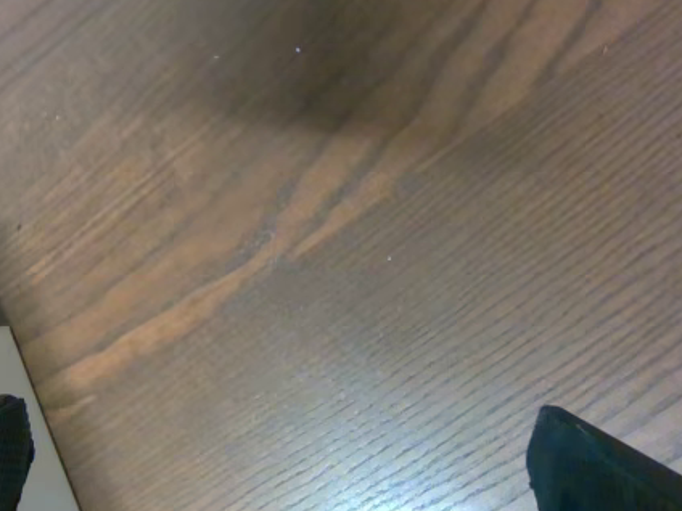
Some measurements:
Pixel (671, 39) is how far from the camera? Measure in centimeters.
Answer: 24.8cm.
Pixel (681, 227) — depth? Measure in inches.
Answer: 9.7in.
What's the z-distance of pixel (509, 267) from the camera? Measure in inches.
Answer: 10.0in.
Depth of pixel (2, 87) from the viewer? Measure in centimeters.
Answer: 29.8cm.
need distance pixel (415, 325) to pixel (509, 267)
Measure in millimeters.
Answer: 51mm.
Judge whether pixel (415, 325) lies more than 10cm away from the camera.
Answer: Yes.
